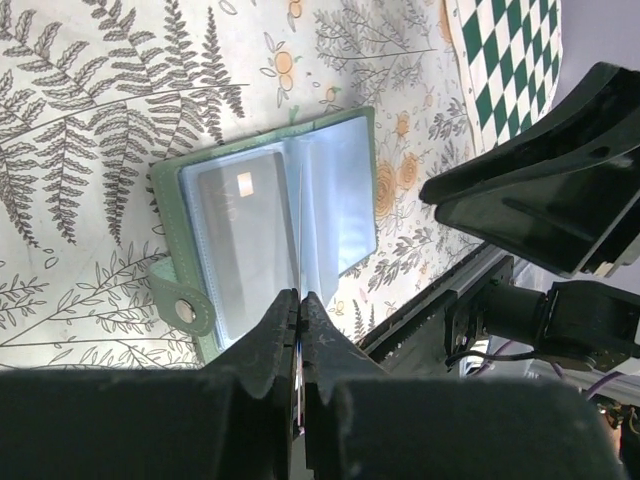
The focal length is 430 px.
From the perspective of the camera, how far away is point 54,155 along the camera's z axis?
148 millimetres

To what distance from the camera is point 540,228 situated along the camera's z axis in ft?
0.77

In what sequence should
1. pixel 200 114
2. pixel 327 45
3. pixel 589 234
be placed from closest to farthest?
1. pixel 200 114
2. pixel 589 234
3. pixel 327 45

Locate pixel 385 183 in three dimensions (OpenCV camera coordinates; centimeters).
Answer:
(4.8, -4.2, 32.3)

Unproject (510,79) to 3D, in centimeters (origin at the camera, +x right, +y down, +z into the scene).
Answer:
(21.7, -18.3, 49.8)

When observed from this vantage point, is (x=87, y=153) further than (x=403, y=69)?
No

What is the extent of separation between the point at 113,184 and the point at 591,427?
0.17 meters

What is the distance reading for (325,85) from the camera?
25.6 cm

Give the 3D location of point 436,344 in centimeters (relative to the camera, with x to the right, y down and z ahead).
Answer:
(11.9, 10.7, 44.3)

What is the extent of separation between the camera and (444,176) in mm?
247

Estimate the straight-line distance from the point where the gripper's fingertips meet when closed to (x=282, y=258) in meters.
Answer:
0.09

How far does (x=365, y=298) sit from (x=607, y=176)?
0.17 m

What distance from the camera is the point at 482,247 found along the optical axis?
1.695 ft

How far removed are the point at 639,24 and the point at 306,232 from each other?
2.073ft

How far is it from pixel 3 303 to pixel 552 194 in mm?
246

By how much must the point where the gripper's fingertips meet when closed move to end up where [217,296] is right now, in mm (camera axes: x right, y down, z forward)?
(-41, 7, 55)

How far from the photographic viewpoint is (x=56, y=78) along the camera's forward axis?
0.476ft

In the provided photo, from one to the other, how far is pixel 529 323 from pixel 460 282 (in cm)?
8.6

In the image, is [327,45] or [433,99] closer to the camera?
[327,45]

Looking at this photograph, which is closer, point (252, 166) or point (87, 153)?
point (87, 153)

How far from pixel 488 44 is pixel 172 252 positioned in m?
0.40

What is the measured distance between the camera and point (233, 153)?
203 millimetres

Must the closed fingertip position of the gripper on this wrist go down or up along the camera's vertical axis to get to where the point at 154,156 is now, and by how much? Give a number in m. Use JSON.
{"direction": "up", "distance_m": 0.055}

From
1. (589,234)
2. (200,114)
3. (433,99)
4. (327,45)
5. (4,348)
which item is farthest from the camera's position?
(433,99)

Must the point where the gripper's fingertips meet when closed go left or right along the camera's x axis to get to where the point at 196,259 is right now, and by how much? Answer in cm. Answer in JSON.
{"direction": "left", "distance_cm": 4.9}

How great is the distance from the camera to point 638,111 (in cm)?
20.5

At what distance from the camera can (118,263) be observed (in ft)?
0.56
